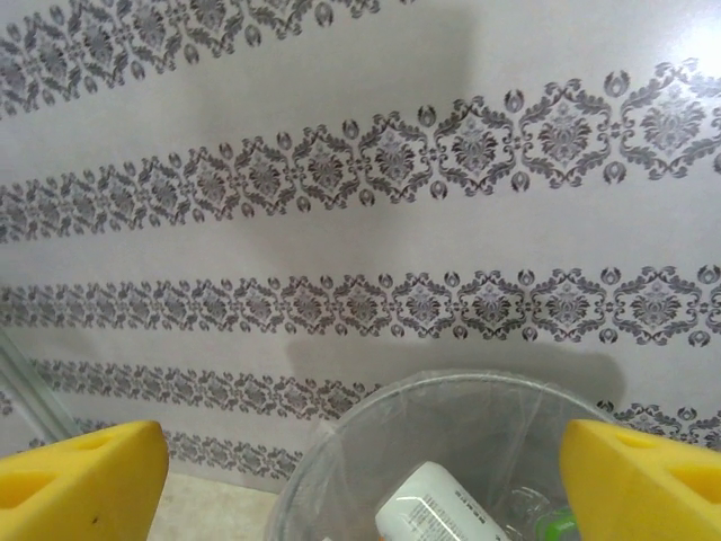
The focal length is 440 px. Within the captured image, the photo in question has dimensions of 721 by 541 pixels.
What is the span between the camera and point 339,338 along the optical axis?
45.6 centimetres

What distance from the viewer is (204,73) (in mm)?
356

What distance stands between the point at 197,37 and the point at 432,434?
1.283 feet

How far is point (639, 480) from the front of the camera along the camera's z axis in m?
0.070

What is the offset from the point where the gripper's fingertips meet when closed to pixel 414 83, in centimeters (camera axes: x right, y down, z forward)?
(3.6, -16.8, 21.3)

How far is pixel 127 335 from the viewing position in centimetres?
58.3

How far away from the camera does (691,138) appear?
267 mm

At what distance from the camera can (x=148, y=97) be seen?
0.384 meters

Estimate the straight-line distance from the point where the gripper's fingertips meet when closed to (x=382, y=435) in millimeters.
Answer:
320

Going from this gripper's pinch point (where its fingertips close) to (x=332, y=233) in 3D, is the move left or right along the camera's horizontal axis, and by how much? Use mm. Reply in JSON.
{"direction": "left", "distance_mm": 25}

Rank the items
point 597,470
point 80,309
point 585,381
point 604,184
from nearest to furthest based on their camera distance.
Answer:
point 597,470 → point 604,184 → point 585,381 → point 80,309

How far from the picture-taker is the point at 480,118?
303 mm

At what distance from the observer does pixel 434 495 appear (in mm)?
298

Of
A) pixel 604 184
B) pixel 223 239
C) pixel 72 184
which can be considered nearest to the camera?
pixel 604 184

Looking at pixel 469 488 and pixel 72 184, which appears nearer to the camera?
pixel 469 488

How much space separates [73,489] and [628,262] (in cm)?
34.7

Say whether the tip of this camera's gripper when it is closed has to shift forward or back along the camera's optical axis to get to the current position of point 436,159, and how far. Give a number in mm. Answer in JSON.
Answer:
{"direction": "forward", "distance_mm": 234}

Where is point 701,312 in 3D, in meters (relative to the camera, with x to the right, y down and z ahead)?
(0.247, 0.027, 0.317)

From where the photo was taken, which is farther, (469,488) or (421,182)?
(469,488)

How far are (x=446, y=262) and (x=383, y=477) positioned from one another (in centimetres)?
20.9

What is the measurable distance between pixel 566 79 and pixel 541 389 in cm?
23.3

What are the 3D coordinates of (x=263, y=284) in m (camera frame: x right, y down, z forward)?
(-0.100, 0.009, 0.454)

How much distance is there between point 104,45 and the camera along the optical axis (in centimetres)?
37.2

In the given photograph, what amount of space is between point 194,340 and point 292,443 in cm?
18.6

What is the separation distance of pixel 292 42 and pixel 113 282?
0.375m

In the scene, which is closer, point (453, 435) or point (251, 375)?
point (453, 435)

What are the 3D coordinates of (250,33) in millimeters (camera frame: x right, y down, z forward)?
(-82, -180, 326)
